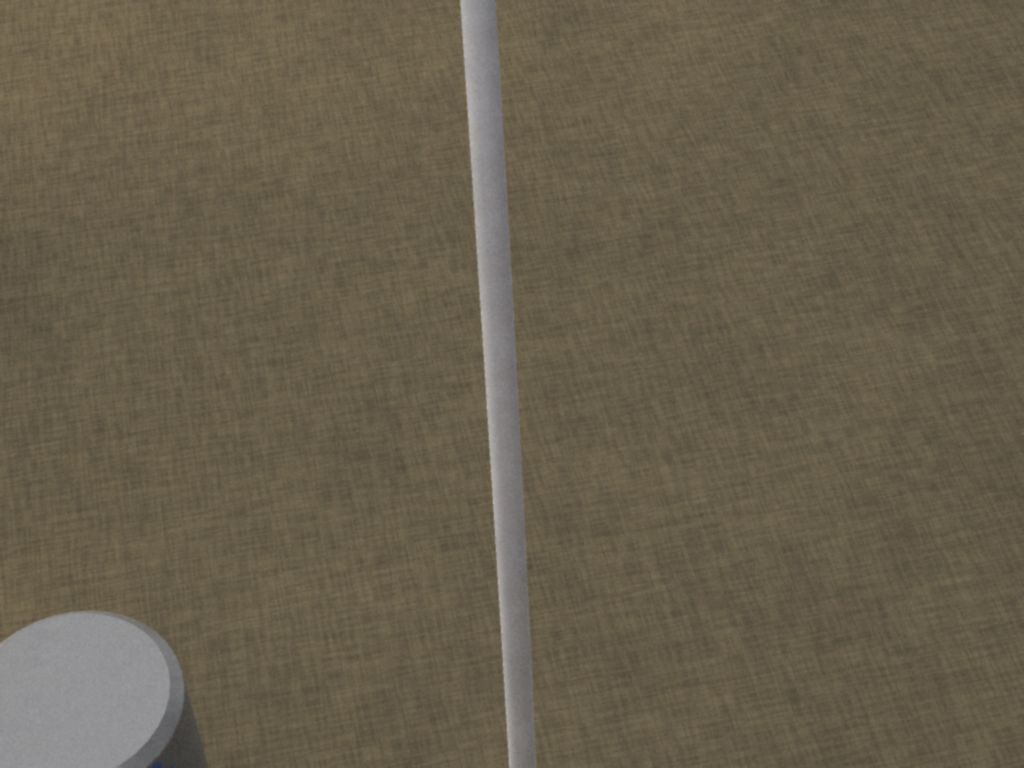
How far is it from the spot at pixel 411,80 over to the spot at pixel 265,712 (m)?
Approximately 0.386m
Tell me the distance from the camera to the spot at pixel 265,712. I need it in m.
Approximately 0.766m
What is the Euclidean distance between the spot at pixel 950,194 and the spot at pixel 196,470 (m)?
Approximately 0.387m
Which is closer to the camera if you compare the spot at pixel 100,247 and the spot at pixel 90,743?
The spot at pixel 90,743
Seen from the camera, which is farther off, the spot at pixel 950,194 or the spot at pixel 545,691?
The spot at pixel 950,194
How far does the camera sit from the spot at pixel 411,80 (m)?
Approximately 1.020m
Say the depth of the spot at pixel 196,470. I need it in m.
Approximately 0.849m
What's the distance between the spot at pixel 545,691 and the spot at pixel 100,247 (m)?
Approximately 0.332m
